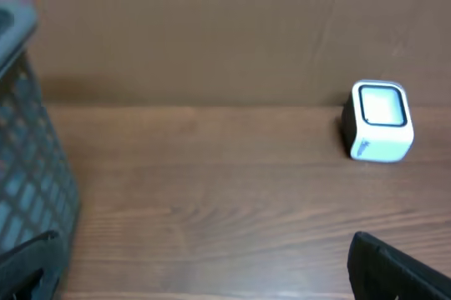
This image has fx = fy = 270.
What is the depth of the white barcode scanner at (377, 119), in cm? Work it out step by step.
Physical span ≈ 14.1 cm
Opposite edges: (377, 81), (377, 161)
Span in the image = 161 - 81 = 80 px
Distance = focal length × physical span / span in the image = 270 × 14.1 / 80 = 47.6 cm
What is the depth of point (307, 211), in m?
0.41
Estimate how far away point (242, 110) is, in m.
0.57
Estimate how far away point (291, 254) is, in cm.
36.6
